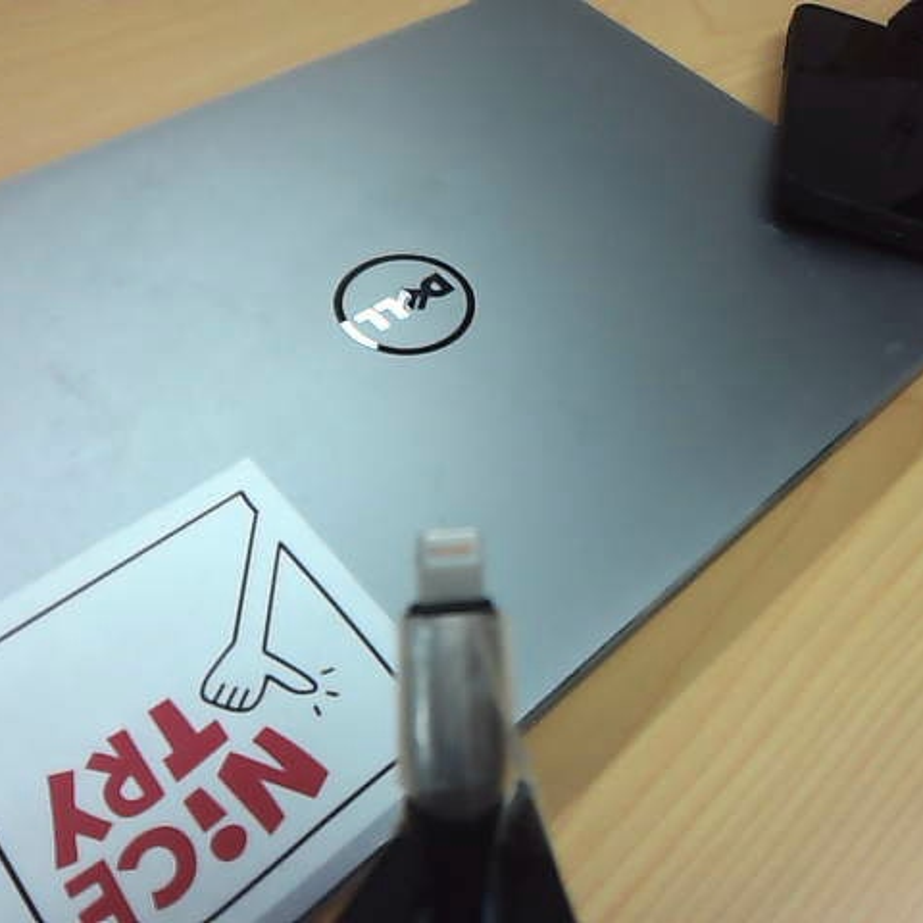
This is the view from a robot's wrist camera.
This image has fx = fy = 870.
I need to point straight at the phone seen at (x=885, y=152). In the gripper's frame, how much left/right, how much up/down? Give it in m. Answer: 0.120 meters right; 0.026 meters up
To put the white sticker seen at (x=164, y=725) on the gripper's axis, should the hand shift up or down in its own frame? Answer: Down
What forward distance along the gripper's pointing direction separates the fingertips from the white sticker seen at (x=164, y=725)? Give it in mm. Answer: 67 millimeters
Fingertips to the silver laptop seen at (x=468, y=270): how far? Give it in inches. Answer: 7.7 inches
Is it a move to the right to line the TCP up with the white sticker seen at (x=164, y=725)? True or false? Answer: False
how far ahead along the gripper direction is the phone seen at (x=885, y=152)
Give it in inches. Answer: 10.0 inches
